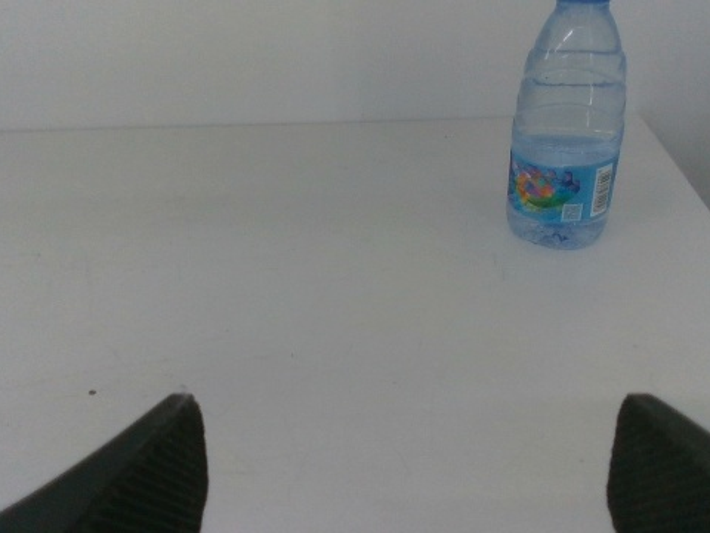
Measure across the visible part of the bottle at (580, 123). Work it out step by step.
Actual size ≈ 6.4 cm
Edge pixels: (514, 119), (623, 127)
Apparent size = √((623 − 514)² + (127 − 119)²) = 109 px
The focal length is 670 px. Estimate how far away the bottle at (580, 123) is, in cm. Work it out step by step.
Distance = focal length × actual size / apparent size = 670 × 6.4 / 109 = 39.3 cm
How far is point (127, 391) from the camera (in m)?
0.348
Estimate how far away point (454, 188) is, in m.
0.513
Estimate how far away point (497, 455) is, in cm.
30.8
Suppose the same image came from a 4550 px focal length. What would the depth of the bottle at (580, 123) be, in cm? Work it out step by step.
Distance = focal length × actual size / apparent size = 4550 × 6.4 / 109 = 267.2 cm
